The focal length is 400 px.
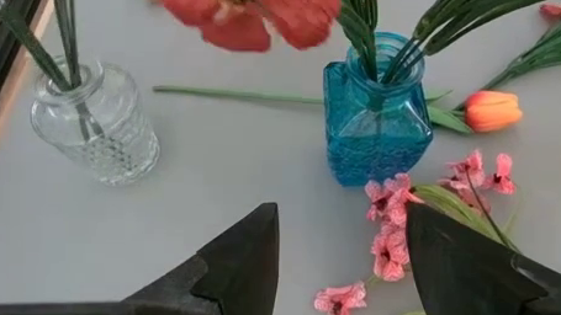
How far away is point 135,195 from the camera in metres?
0.337

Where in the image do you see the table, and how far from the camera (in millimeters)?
(308, 251), 306 millimeters

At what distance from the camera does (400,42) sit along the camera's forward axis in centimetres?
23.7

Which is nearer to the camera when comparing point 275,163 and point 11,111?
point 275,163

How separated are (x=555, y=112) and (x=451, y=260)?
360 mm

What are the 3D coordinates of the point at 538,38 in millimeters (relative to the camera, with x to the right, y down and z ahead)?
(270, -125, 398)

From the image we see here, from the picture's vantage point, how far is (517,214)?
31.0 cm

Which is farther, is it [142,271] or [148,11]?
[148,11]

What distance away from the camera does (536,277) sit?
0.063 m

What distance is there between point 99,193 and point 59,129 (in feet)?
0.270

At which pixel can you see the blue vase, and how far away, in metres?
(374, 113), 0.243 metres

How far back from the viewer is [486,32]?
15.98 inches

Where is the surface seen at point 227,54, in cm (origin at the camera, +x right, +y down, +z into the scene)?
(-5.3, -10.4, 40.7)

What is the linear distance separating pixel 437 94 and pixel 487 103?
0.180ft

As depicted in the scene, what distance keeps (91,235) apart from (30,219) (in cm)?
5.5

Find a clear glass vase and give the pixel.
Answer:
(93, 119)

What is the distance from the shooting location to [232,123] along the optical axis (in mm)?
367

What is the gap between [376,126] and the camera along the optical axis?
0.799 feet

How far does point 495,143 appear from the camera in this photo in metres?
0.342

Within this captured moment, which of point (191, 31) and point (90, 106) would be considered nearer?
point (90, 106)
